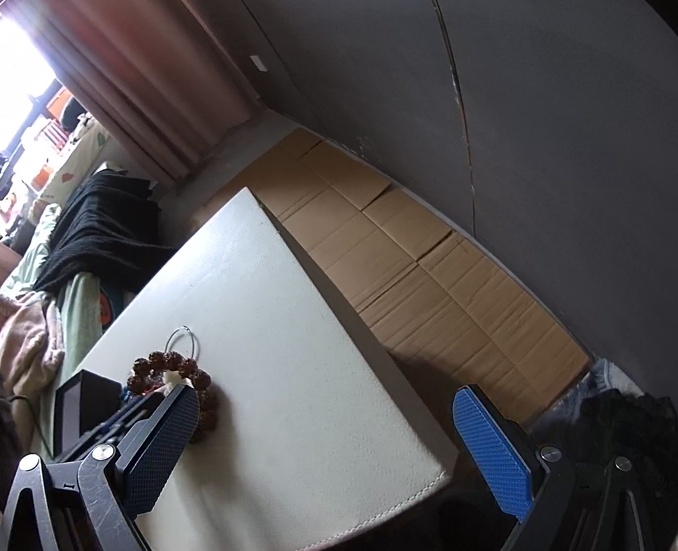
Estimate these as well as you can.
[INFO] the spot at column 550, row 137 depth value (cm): 29
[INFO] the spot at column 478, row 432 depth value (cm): 8
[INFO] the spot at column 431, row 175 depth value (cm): 66
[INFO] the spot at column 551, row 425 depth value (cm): 42
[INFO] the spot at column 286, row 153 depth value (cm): 118
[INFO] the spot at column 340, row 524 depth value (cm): 14
